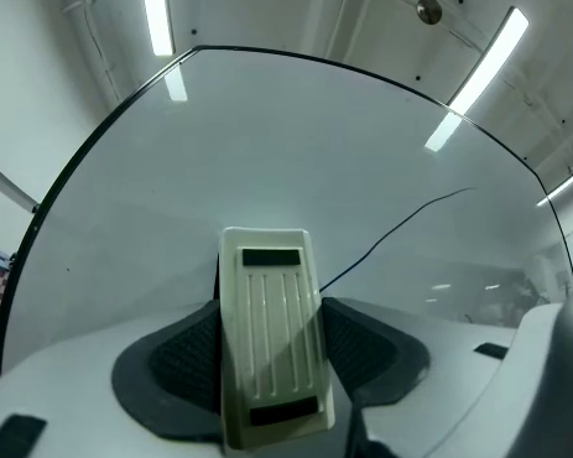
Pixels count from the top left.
(1) Does the spot at pixel (x=135, y=296) appear closer to the camera than the spot at pixel (x=137, y=182) in this picture?
Solution: yes
(2) For my depth test, please say which of the spot at pixel (x=342, y=343) and the spot at pixel (x=139, y=125) is the farther object.
Solution: spot at pixel (x=139, y=125)
(3) How far back from the lens is the spot at pixel (x=285, y=47), in cm?
Solution: 143.8
(4) How far back from the lens is the spot at pixel (x=198, y=48), in cm?
Solution: 26.2
(5) i need the depth for the spot at pixel (x=413, y=66)
Report lengths in cm.
Solution: 150.6
